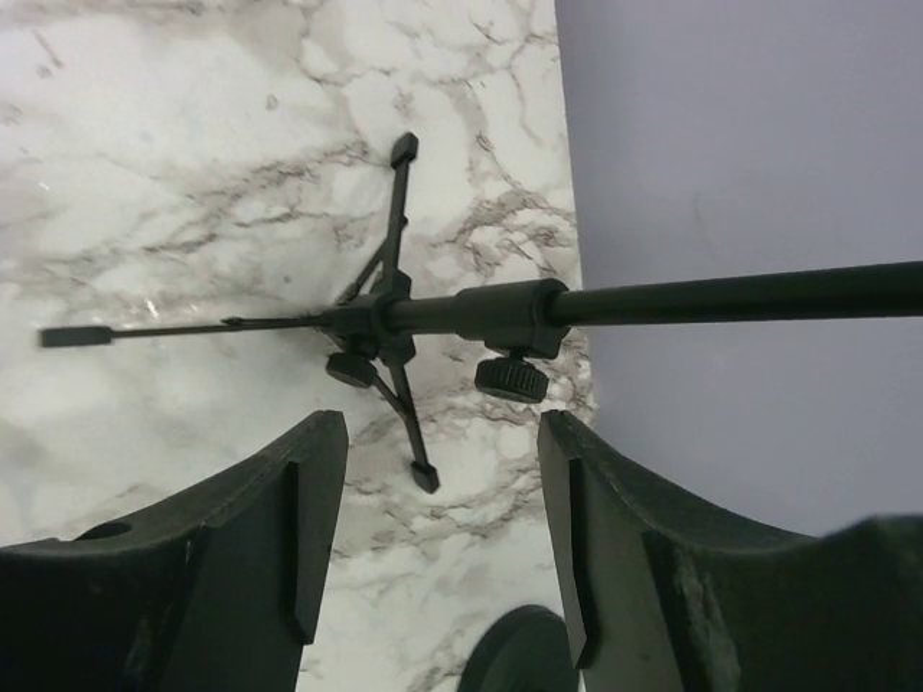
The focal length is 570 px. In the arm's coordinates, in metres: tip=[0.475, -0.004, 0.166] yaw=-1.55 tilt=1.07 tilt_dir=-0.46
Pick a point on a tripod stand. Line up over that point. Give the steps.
Tripod stand: at (524, 320)
Spot straight below the gripper: (245, 399)
Gap right in the image ≈ 0.028 m
Gap up in the image ≈ 0.028 m
Image right, in the arm's axes = (cos(yaw), sin(yaw)) = (cos(-1.55), sin(-1.55)) = (0.021, -1.000)
Image up, in the arm's axes = (-sin(yaw), cos(yaw)) = (1.000, 0.021)
Move = gap right · image right + gap up · image up = 0.028 · (0.021, -1.000) + 0.028 · (1.000, 0.021) = (0.029, -0.027) m
Target = tip + move = (0.475, -0.004) + (0.029, -0.027) = (0.504, -0.031) m
Length of the move = √(0.029² + (-0.027)²) = 0.040 m
Already lined up (within 0.02 m)? 0.040 ≥ 0.02, so no
